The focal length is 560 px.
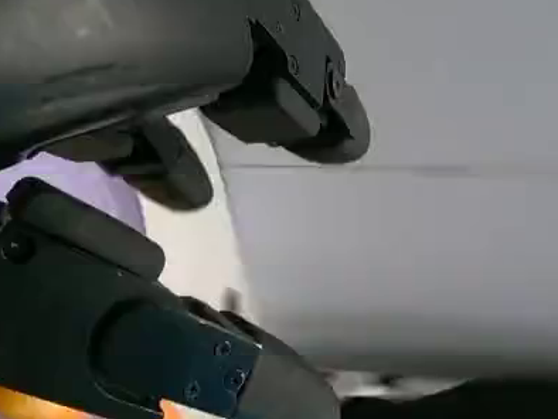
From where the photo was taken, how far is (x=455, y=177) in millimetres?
526

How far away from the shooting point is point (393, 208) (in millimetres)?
562

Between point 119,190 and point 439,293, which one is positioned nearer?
point 119,190

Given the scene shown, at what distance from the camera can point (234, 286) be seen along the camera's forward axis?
0.626m

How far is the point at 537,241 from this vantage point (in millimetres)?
553

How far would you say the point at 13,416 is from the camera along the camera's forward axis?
257mm

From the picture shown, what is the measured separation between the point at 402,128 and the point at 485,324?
0.903 feet

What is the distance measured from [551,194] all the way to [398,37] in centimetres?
20.7

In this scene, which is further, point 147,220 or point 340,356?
point 340,356

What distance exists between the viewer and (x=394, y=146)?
0.519 m

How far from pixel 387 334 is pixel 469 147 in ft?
0.910

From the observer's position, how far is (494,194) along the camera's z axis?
20.83 inches

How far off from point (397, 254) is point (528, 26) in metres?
0.261

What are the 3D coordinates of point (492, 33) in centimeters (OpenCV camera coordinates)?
(16.4, -13.7, 43.7)

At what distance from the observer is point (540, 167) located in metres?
0.502

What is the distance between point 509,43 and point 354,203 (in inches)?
8.04

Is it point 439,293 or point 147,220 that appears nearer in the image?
point 147,220

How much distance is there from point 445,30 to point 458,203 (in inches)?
6.76

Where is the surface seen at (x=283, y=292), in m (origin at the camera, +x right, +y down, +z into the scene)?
(0.006, 0.100, 0.669)

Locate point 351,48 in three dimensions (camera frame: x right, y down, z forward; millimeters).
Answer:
(60, -134, 470)

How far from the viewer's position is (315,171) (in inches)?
21.78
